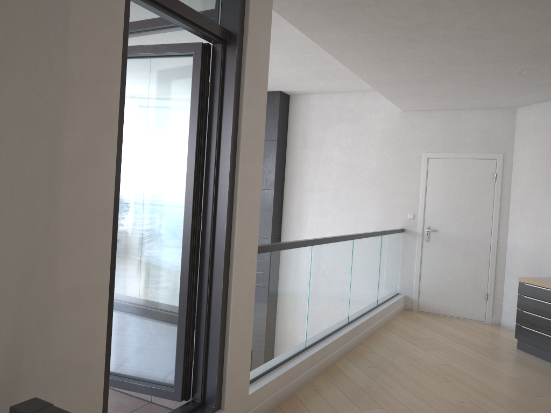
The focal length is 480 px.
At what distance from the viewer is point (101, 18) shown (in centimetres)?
178

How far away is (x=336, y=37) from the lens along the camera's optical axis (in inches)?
148

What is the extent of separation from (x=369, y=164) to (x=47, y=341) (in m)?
5.68

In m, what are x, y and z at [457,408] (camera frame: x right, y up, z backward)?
(1.29, -1.44, -3.38)

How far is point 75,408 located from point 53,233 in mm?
712

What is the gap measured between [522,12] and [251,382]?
116 inches

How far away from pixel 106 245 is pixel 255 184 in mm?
1144

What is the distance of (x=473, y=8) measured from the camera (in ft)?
9.98

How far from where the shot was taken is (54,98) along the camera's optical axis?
4.71ft

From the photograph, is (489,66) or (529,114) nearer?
(489,66)

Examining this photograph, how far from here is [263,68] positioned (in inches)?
111

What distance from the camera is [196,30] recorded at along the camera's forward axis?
247 centimetres

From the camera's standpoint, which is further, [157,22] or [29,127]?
[157,22]

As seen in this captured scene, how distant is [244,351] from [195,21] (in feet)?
6.10

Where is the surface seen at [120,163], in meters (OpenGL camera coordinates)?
(-0.63, 0.17, -1.94)

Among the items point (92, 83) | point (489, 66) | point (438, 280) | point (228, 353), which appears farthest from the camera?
point (438, 280)

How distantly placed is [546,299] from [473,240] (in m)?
1.56

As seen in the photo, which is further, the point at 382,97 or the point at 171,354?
the point at 382,97

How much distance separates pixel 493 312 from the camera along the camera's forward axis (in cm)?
596

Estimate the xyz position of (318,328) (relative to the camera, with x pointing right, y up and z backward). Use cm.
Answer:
(37, -104, -408)

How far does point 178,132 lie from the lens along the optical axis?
107 inches

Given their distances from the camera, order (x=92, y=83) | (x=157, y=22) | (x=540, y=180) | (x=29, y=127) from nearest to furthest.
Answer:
(x=29, y=127) → (x=92, y=83) → (x=157, y=22) → (x=540, y=180)

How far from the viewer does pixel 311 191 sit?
7.16 meters
